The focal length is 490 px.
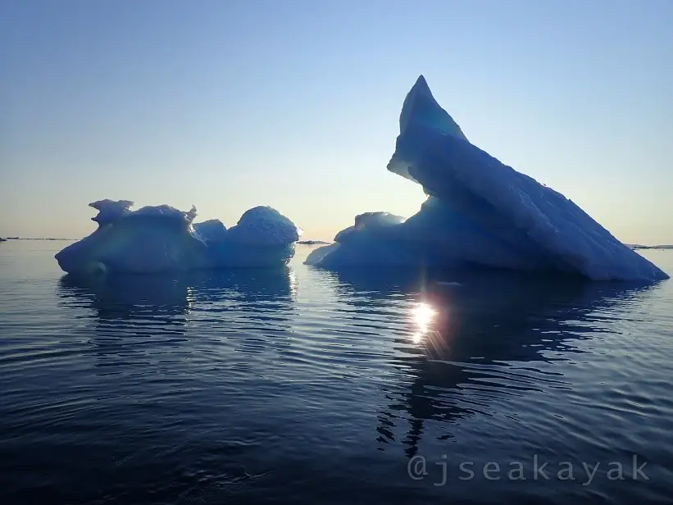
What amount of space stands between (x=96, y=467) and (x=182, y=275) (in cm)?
3475

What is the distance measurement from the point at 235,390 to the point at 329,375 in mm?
1934

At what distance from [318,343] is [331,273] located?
3163cm

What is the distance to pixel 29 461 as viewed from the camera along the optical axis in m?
5.67

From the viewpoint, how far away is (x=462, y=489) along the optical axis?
527 cm

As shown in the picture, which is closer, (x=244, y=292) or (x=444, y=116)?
(x=244, y=292)

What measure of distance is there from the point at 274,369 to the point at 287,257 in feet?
120

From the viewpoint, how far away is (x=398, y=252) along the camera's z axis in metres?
45.4

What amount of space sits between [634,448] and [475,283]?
2657 centimetres

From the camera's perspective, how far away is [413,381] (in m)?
9.37

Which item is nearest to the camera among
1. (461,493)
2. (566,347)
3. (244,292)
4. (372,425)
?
(461,493)

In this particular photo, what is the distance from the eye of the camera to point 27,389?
8406 mm

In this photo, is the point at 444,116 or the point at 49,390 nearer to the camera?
the point at 49,390

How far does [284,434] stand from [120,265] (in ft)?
113

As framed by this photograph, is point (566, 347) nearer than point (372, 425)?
No

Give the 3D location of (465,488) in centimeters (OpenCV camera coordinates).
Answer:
(140, 257, 529)

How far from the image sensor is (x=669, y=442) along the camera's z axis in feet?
21.5

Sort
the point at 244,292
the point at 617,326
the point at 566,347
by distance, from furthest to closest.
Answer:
the point at 244,292 → the point at 617,326 → the point at 566,347

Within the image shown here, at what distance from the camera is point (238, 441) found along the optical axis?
20.7 ft

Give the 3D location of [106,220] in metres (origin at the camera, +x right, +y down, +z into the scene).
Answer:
(-17.32, -2.38, 36.66)

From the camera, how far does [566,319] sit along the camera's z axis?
695 inches

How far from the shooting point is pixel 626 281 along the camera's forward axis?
33.7 m

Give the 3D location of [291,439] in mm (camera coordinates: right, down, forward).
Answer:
(-597, 2468, 6430)
